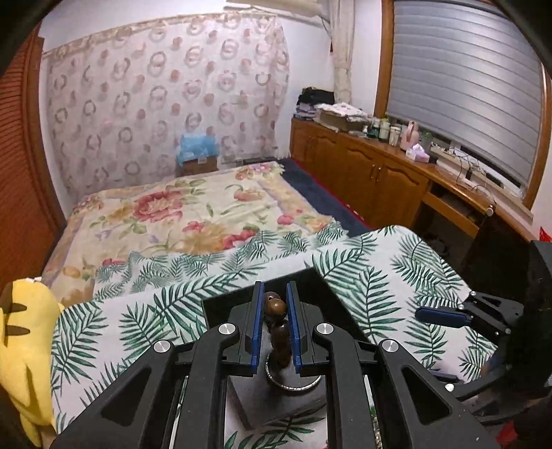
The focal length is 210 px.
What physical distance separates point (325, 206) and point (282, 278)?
0.843 m

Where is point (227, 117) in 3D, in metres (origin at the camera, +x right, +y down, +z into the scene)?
(-0.442, -1.079, 1.704)

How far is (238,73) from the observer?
1.467m

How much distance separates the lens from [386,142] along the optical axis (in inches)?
56.75

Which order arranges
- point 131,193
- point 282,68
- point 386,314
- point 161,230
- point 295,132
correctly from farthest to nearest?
point 295,132 → point 282,68 → point 131,193 → point 161,230 → point 386,314

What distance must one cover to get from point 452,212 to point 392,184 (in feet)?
1.474

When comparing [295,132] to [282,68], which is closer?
[282,68]

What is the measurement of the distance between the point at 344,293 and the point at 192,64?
1.979m

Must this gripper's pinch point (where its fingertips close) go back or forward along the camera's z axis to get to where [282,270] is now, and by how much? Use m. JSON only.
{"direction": "forward", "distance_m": 0.167}

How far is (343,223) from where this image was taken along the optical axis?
0.898 m

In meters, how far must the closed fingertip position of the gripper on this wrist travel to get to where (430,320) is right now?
0.155

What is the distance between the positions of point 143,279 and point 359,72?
7.390 ft

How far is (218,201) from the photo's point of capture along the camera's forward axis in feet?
3.281

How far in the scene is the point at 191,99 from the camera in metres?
1.462

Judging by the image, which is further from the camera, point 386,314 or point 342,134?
point 342,134

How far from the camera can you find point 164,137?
5.041ft

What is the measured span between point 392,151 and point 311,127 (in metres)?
0.847

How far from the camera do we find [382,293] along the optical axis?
0.272 meters

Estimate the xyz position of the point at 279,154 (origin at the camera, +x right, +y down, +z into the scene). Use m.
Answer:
(0.043, -0.858, 2.162)

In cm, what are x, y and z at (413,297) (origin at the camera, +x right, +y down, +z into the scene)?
(20.9, 9.5, 26.5)

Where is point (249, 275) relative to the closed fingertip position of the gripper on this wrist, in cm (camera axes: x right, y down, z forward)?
(-3.6, 2.0, 15.3)

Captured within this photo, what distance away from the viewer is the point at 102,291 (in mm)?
491

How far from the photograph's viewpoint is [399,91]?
1.273 m

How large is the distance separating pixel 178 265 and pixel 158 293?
40.1cm

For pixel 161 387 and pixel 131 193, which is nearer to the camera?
pixel 161 387

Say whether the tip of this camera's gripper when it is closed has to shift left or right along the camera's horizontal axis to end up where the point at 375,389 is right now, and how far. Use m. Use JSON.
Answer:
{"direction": "right", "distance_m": 0.035}

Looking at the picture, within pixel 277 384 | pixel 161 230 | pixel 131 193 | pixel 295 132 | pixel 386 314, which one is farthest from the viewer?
pixel 295 132
